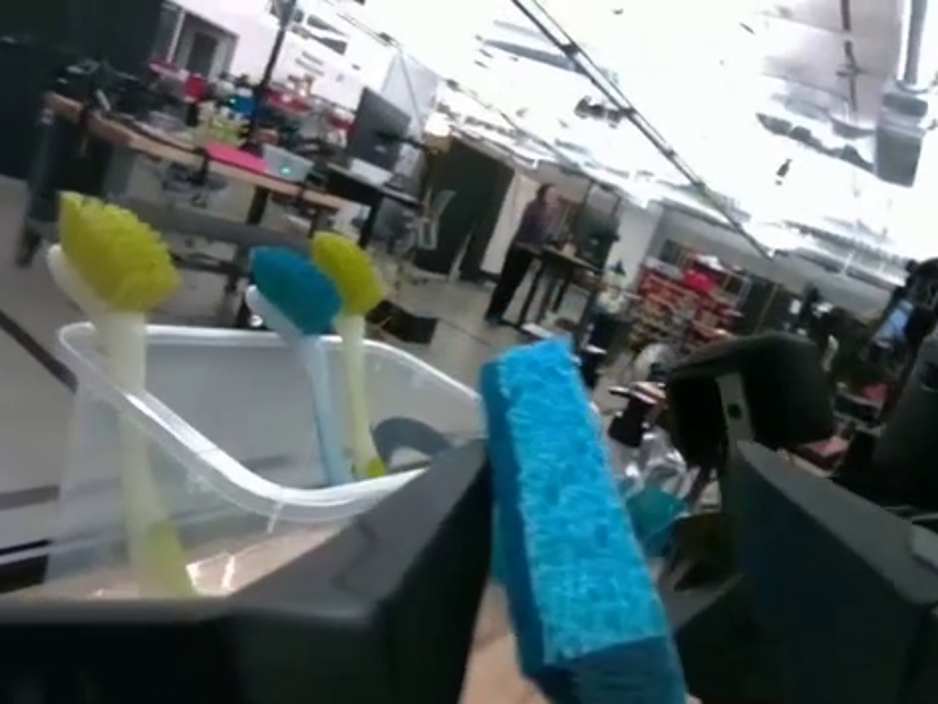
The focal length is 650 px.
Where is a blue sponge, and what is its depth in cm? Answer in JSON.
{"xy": [599, 663], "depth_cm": 8.0}
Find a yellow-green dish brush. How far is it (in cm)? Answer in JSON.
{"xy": [110, 259], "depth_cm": 32.0}
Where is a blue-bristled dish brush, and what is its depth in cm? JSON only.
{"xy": [291, 297], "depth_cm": 42.8}
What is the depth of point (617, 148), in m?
5.172
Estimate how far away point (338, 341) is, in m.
0.495
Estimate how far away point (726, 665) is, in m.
0.197
